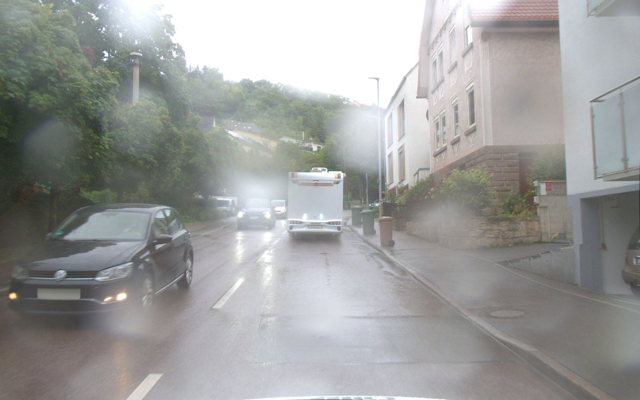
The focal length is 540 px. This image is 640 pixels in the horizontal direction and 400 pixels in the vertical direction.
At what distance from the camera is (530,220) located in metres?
14.7

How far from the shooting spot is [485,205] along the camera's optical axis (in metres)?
15.9

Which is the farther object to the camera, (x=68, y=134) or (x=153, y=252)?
(x=68, y=134)

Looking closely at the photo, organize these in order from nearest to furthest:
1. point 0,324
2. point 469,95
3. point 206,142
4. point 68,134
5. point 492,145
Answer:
point 0,324
point 68,134
point 492,145
point 469,95
point 206,142

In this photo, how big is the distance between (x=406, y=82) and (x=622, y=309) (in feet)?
99.1

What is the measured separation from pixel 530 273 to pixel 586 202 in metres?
2.58

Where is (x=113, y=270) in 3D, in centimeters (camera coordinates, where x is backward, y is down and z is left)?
(-708, 93, 278)

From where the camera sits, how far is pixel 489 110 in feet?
61.2

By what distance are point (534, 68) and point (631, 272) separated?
32.1 ft

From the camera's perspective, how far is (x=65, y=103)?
33.9 feet

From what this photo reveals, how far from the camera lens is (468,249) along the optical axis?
14.9 meters

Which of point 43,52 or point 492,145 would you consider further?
point 492,145

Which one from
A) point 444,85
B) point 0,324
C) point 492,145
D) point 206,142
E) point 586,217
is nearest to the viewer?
point 0,324

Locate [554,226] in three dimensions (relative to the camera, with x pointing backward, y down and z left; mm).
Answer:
(-15247, 790, -6483)

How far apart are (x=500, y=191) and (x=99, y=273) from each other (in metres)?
14.6

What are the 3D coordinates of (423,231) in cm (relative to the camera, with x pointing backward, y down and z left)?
(-1993, 121, -363)

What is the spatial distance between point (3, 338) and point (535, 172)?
14.5m

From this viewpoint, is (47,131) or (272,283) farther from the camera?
(47,131)

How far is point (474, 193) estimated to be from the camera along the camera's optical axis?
15672 millimetres

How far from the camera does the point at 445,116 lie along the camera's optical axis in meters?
23.9

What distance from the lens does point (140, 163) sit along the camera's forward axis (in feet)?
63.0

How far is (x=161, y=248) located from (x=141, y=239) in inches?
26.0

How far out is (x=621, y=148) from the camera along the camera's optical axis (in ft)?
28.1
